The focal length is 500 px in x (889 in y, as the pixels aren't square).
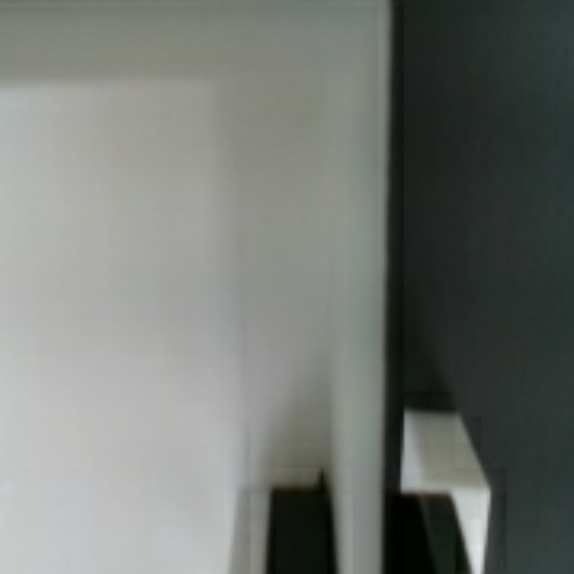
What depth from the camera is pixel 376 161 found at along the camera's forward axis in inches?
6.02

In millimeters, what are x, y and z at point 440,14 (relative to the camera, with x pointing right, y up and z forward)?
(50, 50, 162)

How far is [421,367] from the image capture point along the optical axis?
0.606 feet

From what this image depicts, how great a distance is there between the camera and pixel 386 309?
6.53 inches

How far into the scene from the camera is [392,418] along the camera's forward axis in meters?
0.169

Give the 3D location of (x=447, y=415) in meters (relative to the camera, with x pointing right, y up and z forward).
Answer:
(0.059, -0.027, 0.187)

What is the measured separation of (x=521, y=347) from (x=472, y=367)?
0.018m

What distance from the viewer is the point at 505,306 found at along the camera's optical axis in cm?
18.1

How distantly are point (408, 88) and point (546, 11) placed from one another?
0.153 ft

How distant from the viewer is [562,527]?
19.8 centimetres

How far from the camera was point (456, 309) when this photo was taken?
0.181 m

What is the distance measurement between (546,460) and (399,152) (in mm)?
92

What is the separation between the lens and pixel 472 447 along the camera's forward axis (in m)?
0.191

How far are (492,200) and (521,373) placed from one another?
0.131 feet

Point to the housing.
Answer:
(136, 258)
